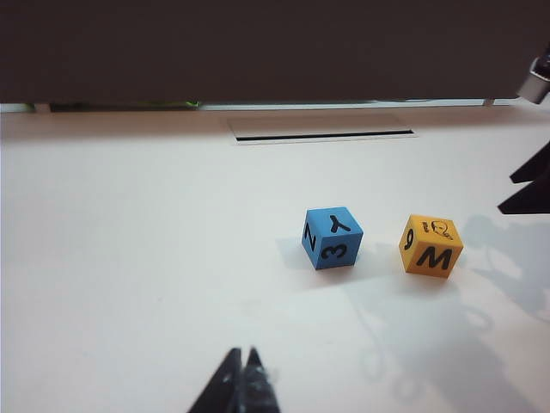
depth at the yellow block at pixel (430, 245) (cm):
43.3
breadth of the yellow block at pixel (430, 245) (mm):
71
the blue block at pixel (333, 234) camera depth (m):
0.421
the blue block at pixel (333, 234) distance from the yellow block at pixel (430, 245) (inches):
4.4
